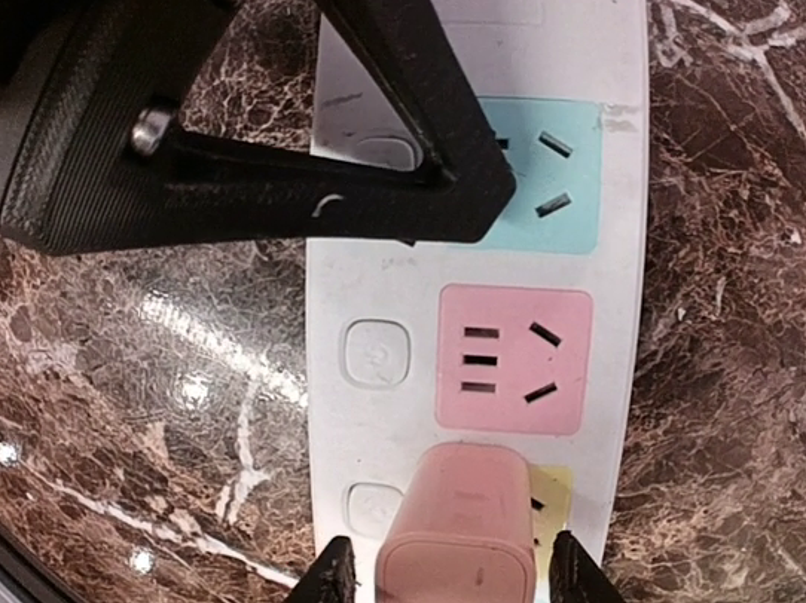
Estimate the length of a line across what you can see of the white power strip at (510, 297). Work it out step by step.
Actual size: about 7.6 cm
Endpoints: (306, 296), (639, 299)
Size in the image = sqrt((639 - 306)^2 + (299 - 296)^2) = 333 px
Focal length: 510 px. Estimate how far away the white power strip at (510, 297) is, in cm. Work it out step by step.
Depth = focal length * actual size / size in the image = 510 * 7.6 / 333 = 11.6 cm
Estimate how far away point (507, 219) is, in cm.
10.9
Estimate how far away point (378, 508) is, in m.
0.12
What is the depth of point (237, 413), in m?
0.15
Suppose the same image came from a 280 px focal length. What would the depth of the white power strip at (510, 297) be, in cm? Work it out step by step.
Depth = focal length * actual size / size in the image = 280 * 7.6 / 333 = 6.4 cm
